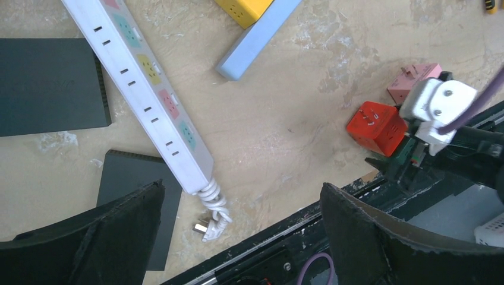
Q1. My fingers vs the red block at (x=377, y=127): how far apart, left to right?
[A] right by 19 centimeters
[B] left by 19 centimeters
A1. A

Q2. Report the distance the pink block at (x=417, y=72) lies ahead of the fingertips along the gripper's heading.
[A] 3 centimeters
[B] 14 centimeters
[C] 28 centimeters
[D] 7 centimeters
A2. C

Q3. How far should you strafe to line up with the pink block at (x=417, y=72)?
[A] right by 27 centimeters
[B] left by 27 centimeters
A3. A

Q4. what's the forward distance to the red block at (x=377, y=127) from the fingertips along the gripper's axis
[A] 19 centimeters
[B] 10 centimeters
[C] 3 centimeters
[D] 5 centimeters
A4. A

